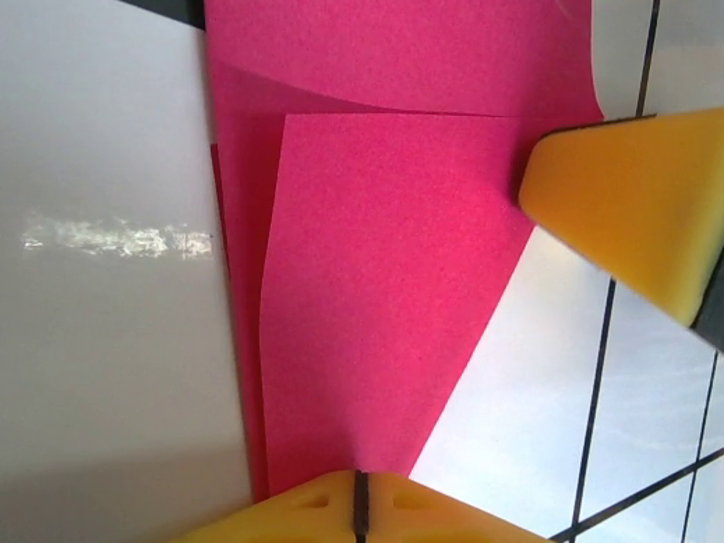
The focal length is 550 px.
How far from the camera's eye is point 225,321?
0.247 feet

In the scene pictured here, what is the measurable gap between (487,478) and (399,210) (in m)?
0.067

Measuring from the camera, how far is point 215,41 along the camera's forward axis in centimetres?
7.0

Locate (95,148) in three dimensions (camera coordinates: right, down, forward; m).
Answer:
(-0.030, -0.014, 0.062)

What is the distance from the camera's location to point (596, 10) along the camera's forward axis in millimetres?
127

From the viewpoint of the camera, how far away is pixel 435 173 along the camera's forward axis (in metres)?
0.099

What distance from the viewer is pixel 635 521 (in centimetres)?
18.3

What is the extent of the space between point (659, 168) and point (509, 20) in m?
0.040

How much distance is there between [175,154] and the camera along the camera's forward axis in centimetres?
6.8

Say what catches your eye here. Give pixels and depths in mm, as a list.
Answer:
- paper [384, 281]: 94 mm

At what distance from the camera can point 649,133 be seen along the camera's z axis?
0.091 meters

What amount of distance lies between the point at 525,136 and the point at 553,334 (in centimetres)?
4.8

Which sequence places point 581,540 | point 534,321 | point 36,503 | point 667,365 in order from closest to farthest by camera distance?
1. point 36,503
2. point 534,321
3. point 581,540
4. point 667,365

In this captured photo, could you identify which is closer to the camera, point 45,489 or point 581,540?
point 45,489

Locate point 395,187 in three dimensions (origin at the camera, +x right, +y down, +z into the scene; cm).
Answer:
(0.6, -1.4, 9.3)

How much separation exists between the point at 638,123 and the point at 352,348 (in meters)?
0.061

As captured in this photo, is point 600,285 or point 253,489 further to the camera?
point 600,285

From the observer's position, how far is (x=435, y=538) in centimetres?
6.9
